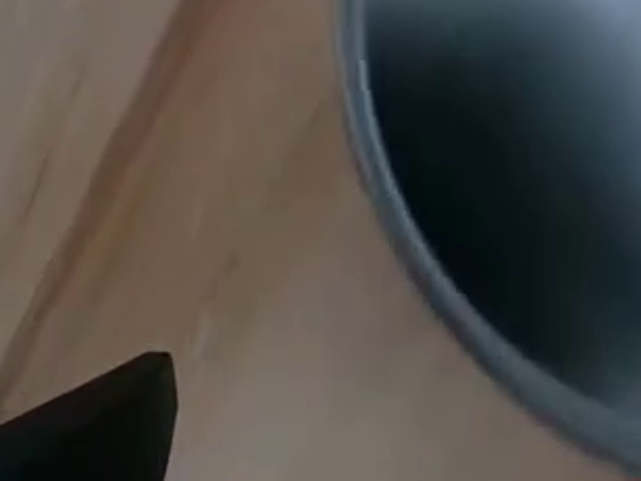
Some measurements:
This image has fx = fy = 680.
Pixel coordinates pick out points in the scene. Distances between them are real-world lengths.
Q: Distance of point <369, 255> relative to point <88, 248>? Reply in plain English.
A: About 6 centimeters apart.
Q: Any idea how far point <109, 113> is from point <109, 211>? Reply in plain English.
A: roughly 2 centimeters
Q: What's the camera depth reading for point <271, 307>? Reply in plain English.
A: Around 15 centimeters.
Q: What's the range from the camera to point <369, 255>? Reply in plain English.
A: About 15 centimeters.
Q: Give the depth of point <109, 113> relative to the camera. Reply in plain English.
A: Estimated at 14 centimeters.
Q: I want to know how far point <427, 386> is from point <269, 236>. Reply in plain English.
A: Around 5 centimeters, point to point.
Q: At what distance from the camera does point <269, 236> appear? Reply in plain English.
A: Looks like 15 centimeters.
